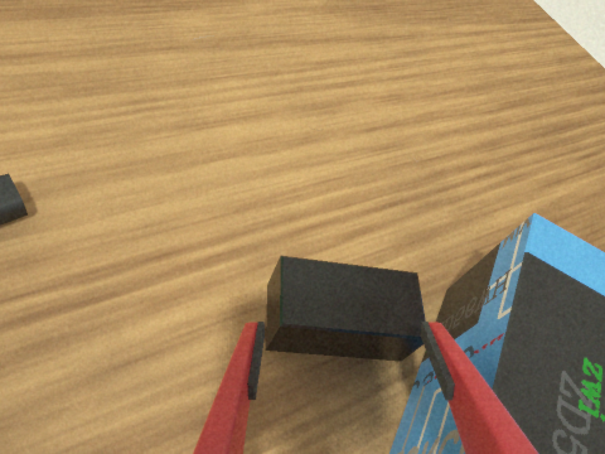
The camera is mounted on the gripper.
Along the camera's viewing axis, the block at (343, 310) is 156 mm out.
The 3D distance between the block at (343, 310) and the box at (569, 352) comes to 64 mm.
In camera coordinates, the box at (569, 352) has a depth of 128 mm.
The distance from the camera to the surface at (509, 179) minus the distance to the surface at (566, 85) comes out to -69 mm.
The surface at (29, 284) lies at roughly 157 mm from the camera.
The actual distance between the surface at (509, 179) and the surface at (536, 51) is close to 139 mm.
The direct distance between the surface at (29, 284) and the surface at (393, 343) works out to 121 mm.
